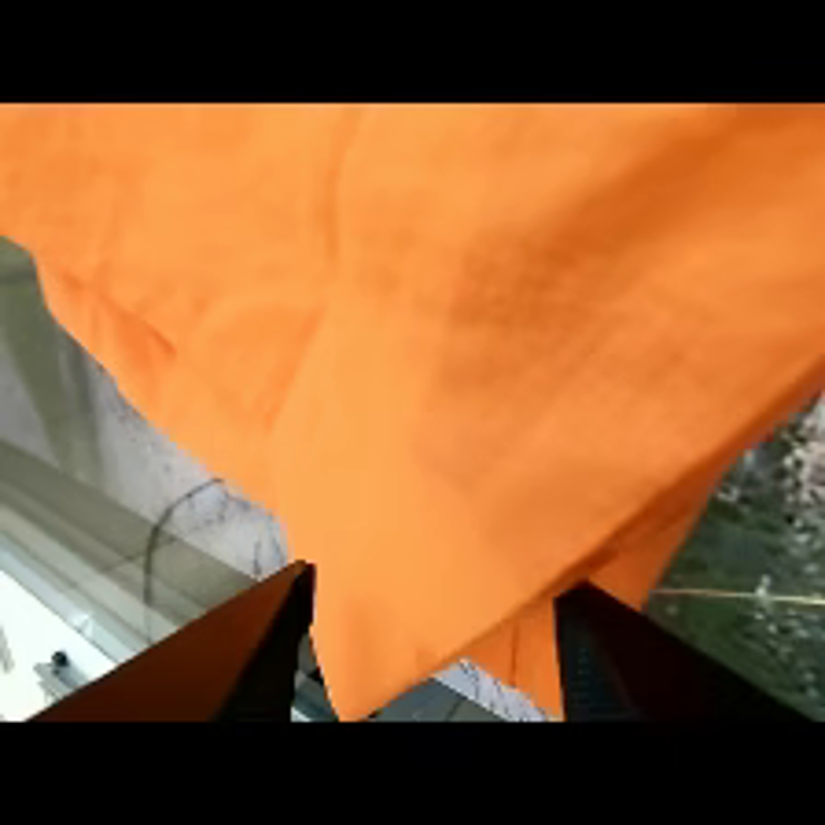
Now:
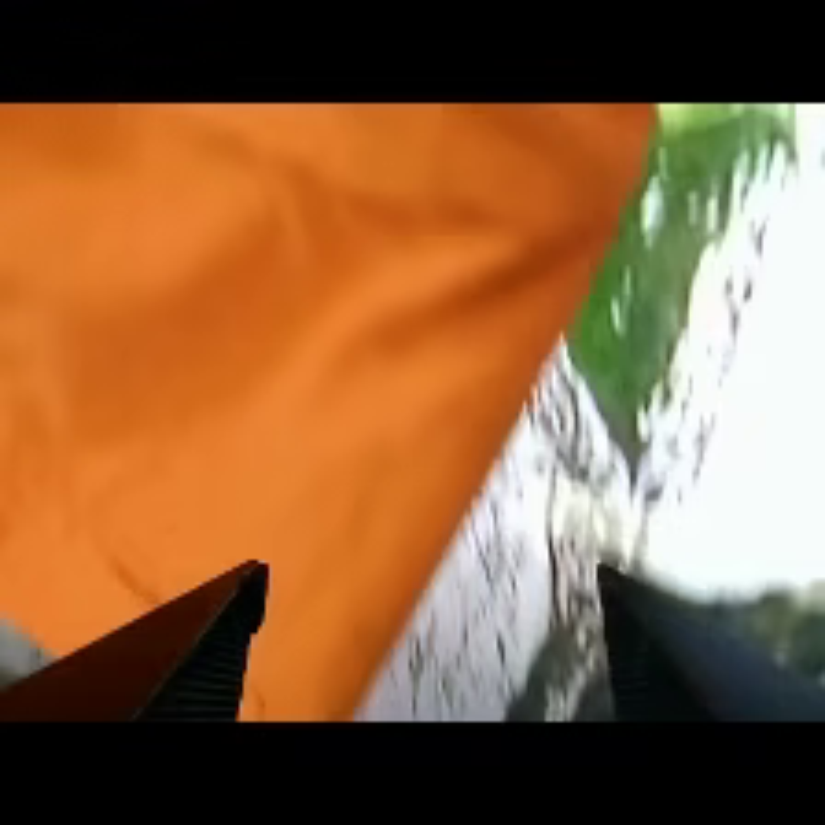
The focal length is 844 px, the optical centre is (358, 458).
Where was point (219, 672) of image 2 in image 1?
on the gripper
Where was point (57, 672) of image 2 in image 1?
on the gripper
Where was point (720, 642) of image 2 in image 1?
on the gripper
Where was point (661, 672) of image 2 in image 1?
on the gripper
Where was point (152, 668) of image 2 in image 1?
on the gripper
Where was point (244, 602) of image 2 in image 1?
on the gripper
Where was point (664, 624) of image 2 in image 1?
on the gripper
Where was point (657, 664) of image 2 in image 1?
on the gripper
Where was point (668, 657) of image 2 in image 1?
on the gripper
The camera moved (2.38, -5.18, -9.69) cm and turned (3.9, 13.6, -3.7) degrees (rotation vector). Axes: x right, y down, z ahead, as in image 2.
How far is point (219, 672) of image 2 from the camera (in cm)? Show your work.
Same point in image 1: it moves with the camera, so can't triangulate
Depth by eye: about 14.2 cm
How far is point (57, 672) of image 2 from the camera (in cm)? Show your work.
Same point in image 1: it moves with the camera, so can't triangulate
Depth by eye: about 11.6 cm
